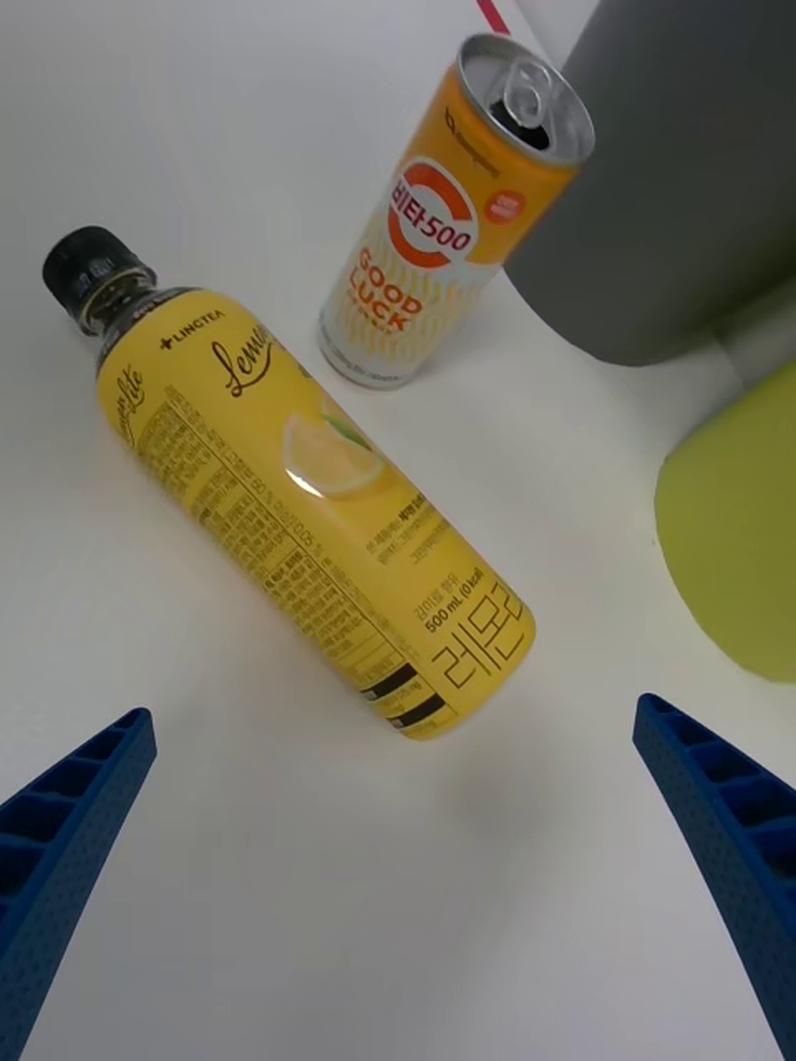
- Roughly how long would you say the slim orange-and-white can at x=450, y=219 is? Round it.
- 0.14 m.
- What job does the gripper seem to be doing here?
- Probably picking up or sorting drink containers
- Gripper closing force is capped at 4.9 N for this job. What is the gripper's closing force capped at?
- The closing force is capped at 4.9 N.
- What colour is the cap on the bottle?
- Black
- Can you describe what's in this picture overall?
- A yellow-labelled drink bottle lies on a white surface near an opened orange and white drink can. A dark gray container and a yellow-green one are partly visible on the right. Two blue gripper fingers reach in from the bottom corners.
